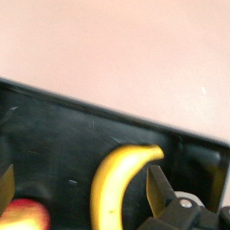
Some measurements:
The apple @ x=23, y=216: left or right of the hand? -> left
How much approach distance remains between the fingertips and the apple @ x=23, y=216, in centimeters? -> 9.6 cm
